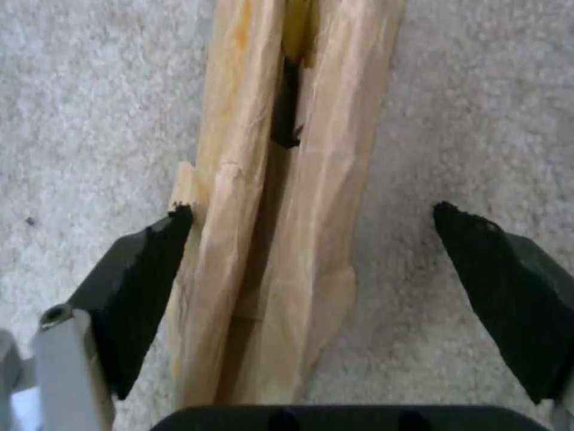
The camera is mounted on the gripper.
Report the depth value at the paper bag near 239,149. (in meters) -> 0.098 m
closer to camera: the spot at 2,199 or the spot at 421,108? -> the spot at 421,108
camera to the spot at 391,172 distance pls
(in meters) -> 0.117 m
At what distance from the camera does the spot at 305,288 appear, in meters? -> 0.093 m
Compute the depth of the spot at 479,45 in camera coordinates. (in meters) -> 0.110 m
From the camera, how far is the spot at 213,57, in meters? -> 0.117 m
